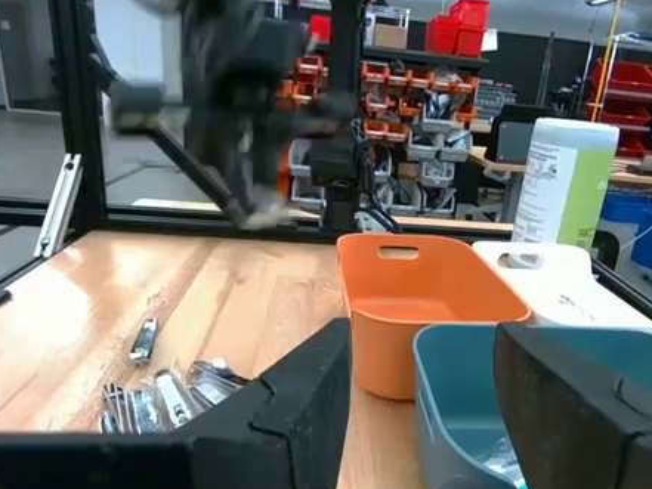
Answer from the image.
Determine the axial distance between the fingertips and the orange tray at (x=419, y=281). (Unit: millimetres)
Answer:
406
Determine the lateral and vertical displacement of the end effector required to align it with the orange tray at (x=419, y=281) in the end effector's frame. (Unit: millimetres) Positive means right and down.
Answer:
40, 165
